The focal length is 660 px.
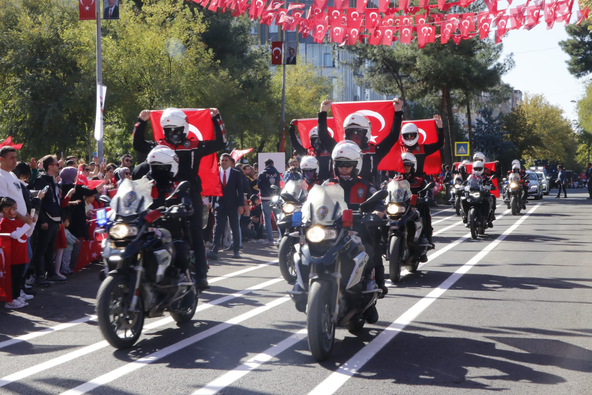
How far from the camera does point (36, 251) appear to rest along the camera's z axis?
9430mm

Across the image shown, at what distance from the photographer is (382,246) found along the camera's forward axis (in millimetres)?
6988

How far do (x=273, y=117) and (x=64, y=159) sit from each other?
13.7 meters

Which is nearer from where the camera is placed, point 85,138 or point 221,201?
point 221,201

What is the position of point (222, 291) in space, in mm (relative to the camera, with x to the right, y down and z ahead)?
(-1009, 1279, 8992)

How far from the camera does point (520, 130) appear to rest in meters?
67.9

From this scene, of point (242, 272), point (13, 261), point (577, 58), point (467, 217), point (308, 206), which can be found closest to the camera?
point (308, 206)

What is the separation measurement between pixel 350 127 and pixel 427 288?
289 centimetres

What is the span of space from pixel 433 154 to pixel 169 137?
10.2m

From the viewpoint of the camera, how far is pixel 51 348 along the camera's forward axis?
237 inches

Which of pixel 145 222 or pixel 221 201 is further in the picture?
pixel 221 201

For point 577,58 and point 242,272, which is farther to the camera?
point 577,58

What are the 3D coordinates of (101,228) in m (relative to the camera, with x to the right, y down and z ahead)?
(-1.76, 0.28, 5.94)

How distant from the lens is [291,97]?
51.0 meters

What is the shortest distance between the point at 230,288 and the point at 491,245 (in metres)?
7.52

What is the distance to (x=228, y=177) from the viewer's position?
12391mm

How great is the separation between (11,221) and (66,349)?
2903 millimetres

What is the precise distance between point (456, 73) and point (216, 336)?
1251 inches

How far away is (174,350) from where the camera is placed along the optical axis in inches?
230

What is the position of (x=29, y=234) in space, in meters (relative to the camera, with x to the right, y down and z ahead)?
(-3.42, 0.47, 8.45)

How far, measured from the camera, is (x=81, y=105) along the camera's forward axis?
1204 inches

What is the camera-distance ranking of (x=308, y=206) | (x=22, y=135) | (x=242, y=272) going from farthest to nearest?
1. (x=22, y=135)
2. (x=242, y=272)
3. (x=308, y=206)

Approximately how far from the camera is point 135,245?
5.70 metres
